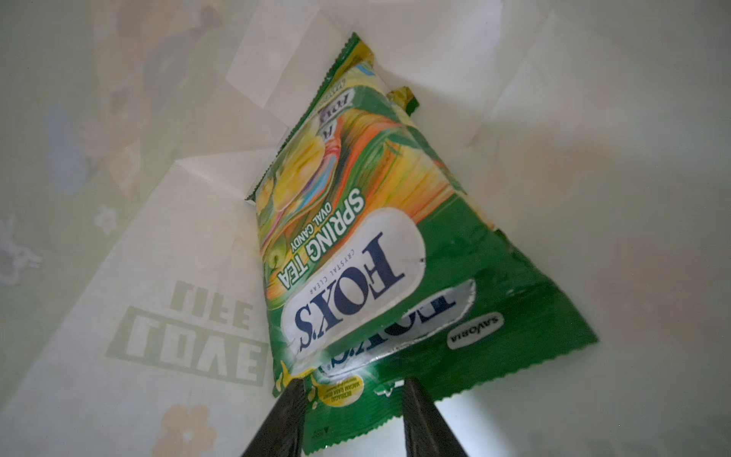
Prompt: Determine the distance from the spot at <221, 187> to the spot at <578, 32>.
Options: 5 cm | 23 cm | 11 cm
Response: 23 cm

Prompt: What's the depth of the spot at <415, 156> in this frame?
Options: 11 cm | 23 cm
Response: 11 cm

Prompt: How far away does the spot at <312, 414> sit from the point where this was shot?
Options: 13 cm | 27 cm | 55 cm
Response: 13 cm

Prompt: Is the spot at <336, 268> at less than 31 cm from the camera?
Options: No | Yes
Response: Yes

